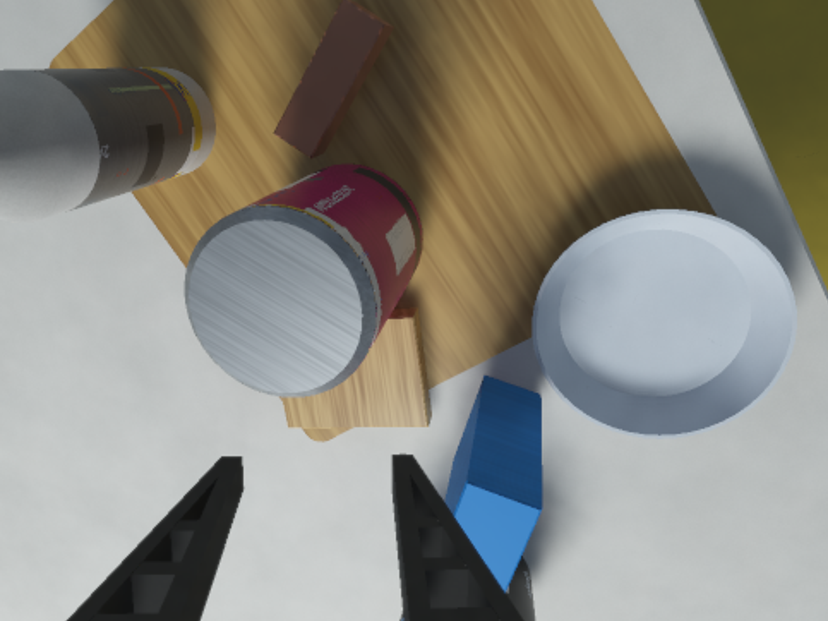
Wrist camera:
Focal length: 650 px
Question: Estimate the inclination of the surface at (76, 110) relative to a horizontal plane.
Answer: 90°.

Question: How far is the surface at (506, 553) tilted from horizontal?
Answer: 0°.

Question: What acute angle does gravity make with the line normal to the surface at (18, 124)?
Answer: 66°.

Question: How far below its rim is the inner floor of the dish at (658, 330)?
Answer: 1.7cm.

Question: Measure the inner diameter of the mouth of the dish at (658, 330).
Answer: 10.6cm.

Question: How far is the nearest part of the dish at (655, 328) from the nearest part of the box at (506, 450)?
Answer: 1.3cm.

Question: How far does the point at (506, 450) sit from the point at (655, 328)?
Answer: 9.5cm.

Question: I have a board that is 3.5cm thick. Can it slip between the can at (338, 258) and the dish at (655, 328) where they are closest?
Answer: Yes.

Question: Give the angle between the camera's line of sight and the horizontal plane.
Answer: 67°.

